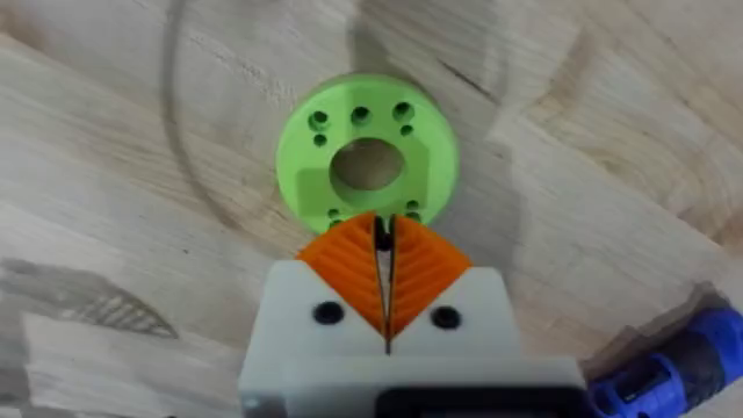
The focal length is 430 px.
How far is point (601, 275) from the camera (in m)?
0.266
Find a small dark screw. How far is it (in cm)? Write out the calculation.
Location: (329, 314)
Edges: (312, 312), (344, 312)
Span in pixels = 344 - 312 = 32 px
Actual span: about 1.0 cm
Depth = focal length * actual span / span in pixels = 430 * 1.0 / 32 = 13.4 cm
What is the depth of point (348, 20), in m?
0.187
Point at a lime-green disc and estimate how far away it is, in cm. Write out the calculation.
Location: (362, 106)
Edges: (276, 159), (456, 143)
Span in pixels = sqrt((456 - 276)^2 + (159 - 143)^2) = 181 px
Actual span: about 8.4 cm
Depth = focal length * actual span / span in pixels = 430 * 8.4 / 181 = 20.0 cm
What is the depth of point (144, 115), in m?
0.207
